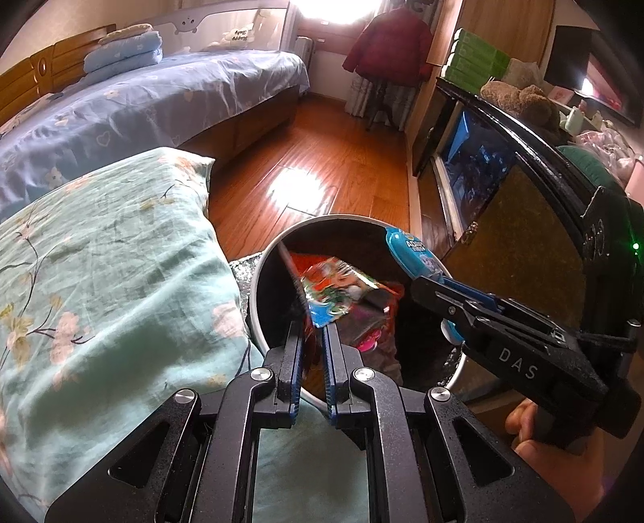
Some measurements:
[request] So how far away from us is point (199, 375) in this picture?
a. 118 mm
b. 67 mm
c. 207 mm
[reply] a. 118 mm
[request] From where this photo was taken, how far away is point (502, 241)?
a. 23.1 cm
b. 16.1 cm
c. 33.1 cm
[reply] c. 33.1 cm
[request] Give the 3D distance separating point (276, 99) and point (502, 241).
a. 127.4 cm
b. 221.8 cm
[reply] a. 127.4 cm
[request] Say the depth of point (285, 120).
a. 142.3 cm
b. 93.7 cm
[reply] a. 142.3 cm
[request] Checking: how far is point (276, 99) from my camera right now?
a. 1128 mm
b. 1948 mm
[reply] a. 1128 mm
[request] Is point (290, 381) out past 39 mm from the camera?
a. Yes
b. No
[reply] a. Yes
